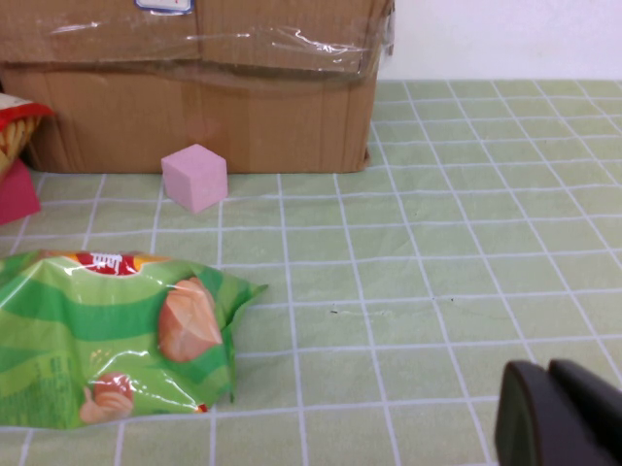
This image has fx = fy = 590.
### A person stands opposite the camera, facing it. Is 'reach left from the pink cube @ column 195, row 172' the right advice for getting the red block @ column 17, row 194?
no

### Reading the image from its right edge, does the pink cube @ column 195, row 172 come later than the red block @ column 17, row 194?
no

